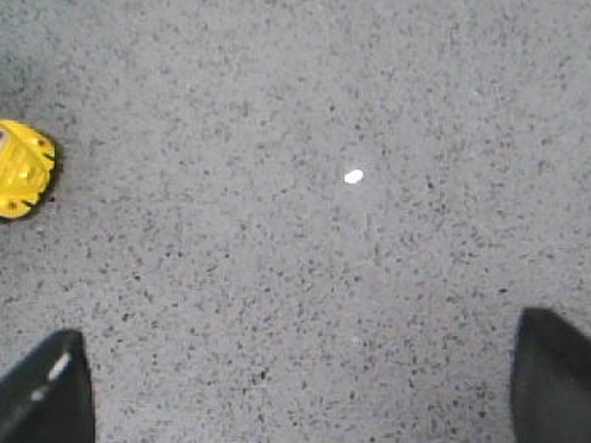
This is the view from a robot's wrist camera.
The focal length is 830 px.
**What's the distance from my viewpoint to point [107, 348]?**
roughly 14.5 inches

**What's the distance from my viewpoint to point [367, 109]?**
roughly 15.1 inches

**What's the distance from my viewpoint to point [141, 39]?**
roughly 16.9 inches

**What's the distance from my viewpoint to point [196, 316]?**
roughly 14.4 inches

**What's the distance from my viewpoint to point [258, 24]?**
roughly 16.4 inches

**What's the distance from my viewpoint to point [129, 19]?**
roughly 17.1 inches

